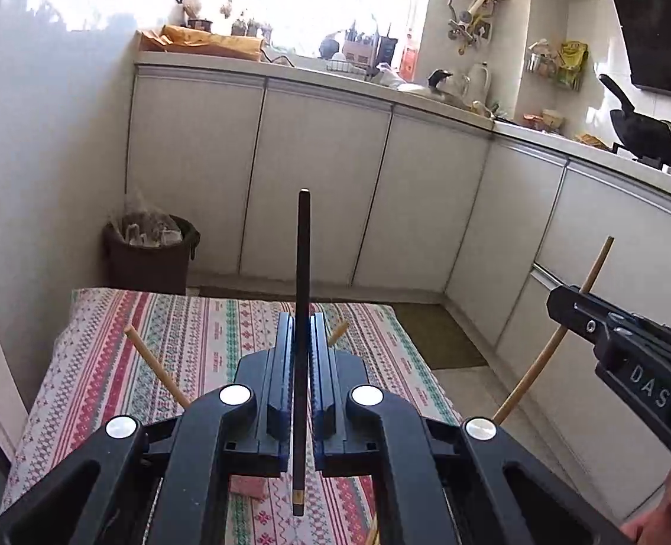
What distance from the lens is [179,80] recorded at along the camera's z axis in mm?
876

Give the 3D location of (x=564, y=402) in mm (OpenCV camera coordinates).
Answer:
(624, 366, 804)

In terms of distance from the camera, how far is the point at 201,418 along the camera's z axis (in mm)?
72

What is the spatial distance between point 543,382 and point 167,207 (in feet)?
4.115

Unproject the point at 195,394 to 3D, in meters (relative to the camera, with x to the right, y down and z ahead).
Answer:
(-0.185, 0.169, 0.448)

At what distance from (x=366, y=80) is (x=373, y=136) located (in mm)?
470

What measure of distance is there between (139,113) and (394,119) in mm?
793

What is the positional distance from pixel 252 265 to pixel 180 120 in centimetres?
53.3

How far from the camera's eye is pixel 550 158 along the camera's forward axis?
2.976ft

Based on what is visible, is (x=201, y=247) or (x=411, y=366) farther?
(x=201, y=247)

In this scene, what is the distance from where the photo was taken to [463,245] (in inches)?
53.13

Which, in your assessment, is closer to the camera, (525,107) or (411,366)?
(411,366)

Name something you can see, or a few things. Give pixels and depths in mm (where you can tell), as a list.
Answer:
- dark chopstick (302,262)
- pink basket (247,488): 330 mm
- worktop (98,382): 399 mm

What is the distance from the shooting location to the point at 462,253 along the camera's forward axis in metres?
1.356

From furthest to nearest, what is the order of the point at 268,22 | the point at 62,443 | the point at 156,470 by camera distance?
the point at 268,22 → the point at 62,443 → the point at 156,470

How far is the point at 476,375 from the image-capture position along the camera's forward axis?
113.0 centimetres

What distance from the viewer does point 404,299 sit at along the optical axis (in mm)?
1424

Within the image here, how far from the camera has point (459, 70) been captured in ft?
5.004
